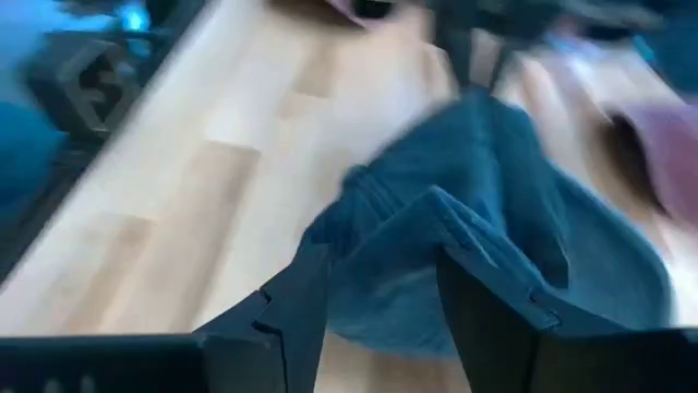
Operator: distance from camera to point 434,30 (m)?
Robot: Close to 0.215 metres.
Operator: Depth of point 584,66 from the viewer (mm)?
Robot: The camera is 406 millimetres from point 584,66.
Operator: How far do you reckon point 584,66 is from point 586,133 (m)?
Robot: About 0.130 metres.
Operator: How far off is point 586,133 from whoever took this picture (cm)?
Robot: 32.9 centimetres or so.
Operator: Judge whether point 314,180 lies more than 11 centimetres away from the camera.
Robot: yes
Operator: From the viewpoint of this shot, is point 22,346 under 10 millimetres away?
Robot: no
